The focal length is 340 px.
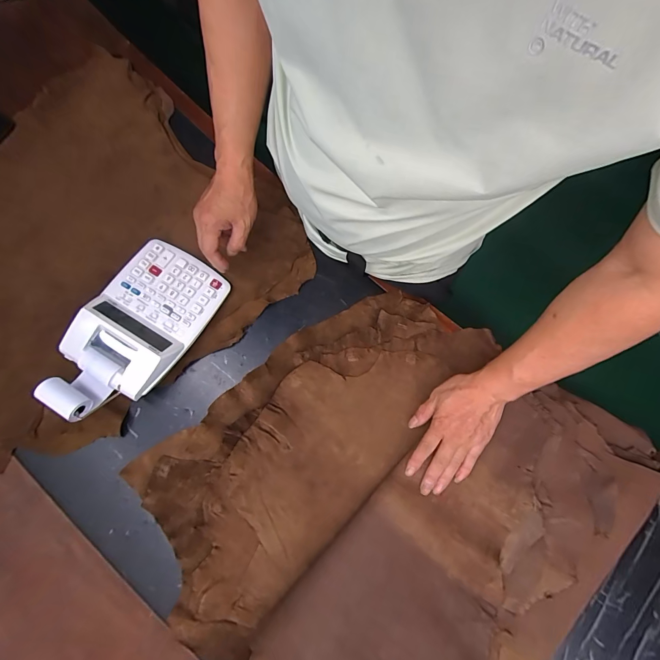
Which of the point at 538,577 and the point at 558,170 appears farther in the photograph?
the point at 538,577

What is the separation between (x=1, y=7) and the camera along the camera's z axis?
2.369 ft

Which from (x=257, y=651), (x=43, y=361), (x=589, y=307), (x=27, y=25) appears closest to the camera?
(x=589, y=307)

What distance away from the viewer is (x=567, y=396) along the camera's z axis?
520 mm

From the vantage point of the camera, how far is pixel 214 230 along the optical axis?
0.444m

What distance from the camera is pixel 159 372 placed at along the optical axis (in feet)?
1.611

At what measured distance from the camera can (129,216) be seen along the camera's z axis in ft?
1.909

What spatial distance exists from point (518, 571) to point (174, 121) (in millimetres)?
908

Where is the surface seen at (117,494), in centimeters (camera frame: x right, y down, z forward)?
(-31.1, 24.1, 49.5)

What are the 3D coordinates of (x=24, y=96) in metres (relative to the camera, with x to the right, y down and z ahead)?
(-0.600, -0.458, 0.664)

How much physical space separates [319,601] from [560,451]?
1.253 feet

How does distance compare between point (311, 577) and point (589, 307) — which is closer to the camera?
point (589, 307)

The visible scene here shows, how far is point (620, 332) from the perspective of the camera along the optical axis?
308mm

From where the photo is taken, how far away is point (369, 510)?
18.41 inches

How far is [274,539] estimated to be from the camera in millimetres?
475

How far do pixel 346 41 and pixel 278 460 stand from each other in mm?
478

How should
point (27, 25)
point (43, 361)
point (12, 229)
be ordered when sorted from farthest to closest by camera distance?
1. point (27, 25)
2. point (12, 229)
3. point (43, 361)

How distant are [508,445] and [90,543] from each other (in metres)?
0.610

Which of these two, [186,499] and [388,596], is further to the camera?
[186,499]

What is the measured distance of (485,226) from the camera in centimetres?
34.5

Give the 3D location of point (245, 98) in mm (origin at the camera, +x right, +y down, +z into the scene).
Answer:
(-100, -273, 398)

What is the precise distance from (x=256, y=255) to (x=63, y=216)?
1.153ft

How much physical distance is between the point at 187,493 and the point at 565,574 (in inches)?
20.45
